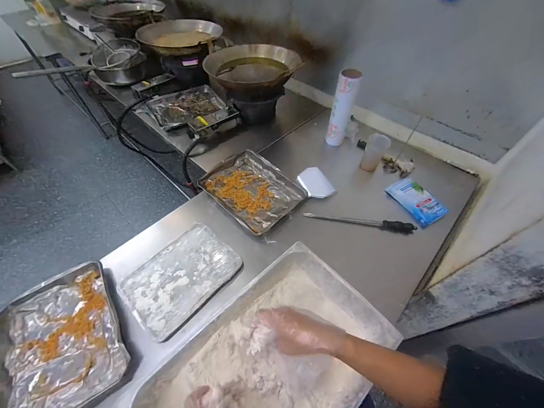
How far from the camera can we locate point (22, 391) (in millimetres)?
561

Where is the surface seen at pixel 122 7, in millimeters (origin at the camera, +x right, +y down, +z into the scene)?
(-1103, -1450, 1726)

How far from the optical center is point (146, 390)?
18.92 inches

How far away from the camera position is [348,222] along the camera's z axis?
85.9 cm

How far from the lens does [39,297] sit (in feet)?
2.322

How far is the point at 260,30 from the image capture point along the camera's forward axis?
1.527m

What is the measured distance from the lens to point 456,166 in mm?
1046

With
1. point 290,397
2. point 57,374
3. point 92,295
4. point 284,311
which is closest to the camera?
point 284,311

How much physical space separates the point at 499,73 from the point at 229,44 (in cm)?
115.8

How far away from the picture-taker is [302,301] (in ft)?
2.242

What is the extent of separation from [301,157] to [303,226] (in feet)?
2.347

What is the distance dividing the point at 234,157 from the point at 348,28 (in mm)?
872

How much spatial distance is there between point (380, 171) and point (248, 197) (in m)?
0.615

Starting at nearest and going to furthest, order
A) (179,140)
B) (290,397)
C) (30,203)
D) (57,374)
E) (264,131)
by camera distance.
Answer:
(290,397) < (57,374) < (179,140) < (264,131) < (30,203)

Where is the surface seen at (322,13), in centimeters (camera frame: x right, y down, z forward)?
(26.4, -99.5, 122.3)

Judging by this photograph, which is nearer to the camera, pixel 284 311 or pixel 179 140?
pixel 284 311

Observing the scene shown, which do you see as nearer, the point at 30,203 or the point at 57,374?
the point at 57,374

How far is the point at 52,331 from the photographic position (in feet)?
2.108

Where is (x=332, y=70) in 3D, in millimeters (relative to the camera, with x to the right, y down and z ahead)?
(346, -765, 1337)

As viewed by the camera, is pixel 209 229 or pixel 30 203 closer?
pixel 209 229

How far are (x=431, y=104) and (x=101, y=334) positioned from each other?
4.702 ft

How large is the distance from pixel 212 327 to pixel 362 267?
0.568 m

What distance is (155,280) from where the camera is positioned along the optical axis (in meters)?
0.715
